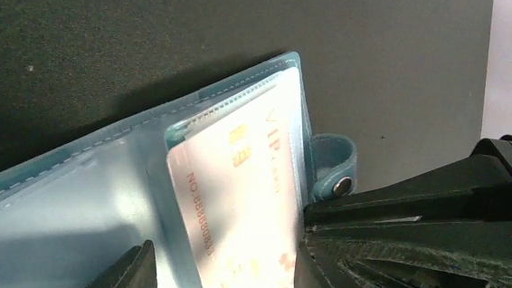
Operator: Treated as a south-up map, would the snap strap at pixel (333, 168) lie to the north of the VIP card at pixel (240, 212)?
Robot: no
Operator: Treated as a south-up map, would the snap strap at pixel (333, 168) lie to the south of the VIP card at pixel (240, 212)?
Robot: yes
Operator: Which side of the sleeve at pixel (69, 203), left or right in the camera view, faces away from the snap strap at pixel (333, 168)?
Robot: left
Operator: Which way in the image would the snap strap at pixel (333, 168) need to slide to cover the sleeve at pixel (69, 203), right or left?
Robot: left
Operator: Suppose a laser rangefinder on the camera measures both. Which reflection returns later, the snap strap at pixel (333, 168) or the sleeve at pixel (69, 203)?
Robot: the snap strap
